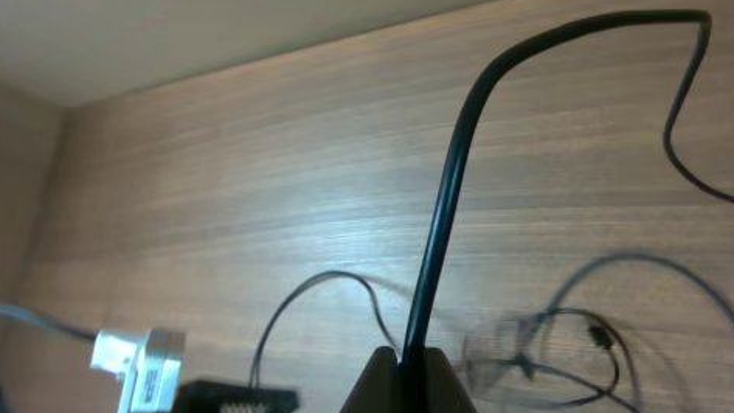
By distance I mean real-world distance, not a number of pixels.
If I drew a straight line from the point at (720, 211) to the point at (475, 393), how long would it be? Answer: 250 mm
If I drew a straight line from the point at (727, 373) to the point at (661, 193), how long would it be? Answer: 142 mm
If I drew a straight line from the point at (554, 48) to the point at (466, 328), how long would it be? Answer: 281 mm
